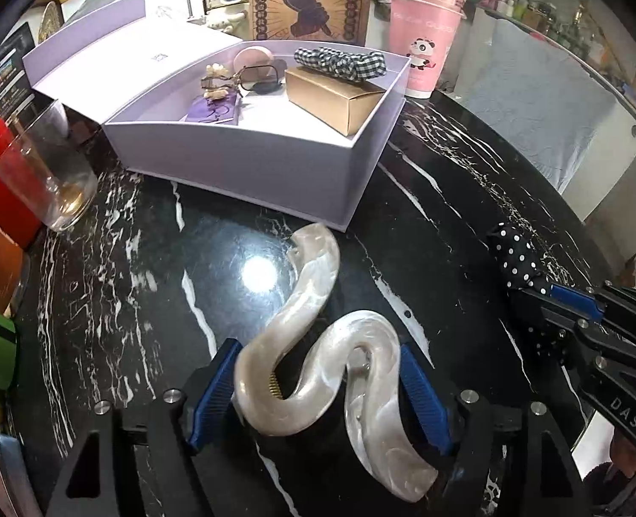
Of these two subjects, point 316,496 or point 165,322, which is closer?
point 316,496

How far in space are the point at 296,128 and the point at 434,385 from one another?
8.35 inches

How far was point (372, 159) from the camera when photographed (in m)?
0.16

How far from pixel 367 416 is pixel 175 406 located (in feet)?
0.21

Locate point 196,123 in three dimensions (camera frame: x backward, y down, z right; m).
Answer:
(-0.123, -0.078, -0.069)

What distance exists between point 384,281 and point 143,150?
0.20 m

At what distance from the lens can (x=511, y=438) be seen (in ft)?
0.16

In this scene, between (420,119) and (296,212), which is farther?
(420,119)

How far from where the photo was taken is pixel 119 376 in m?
0.10

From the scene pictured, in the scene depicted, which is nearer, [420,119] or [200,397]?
[200,397]

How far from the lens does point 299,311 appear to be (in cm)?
9.8

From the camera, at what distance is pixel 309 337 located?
122 mm

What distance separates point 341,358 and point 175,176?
177mm

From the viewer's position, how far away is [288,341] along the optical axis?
3.71 inches

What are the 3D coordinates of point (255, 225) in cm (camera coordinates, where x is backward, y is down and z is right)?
(-15.6, -2.0, -3.8)

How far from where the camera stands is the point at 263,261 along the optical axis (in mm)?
143

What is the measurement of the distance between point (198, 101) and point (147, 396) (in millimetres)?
267

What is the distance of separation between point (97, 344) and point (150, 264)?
2.55 inches

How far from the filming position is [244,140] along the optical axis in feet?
0.40

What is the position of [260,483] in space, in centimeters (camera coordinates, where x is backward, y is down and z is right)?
(-8.4, 10.1, -2.6)

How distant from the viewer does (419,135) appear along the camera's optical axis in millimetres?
215

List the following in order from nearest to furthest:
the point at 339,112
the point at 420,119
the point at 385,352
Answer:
the point at 385,352 → the point at 339,112 → the point at 420,119

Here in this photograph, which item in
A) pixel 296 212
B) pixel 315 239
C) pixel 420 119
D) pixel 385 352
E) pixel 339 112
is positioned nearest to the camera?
pixel 385 352
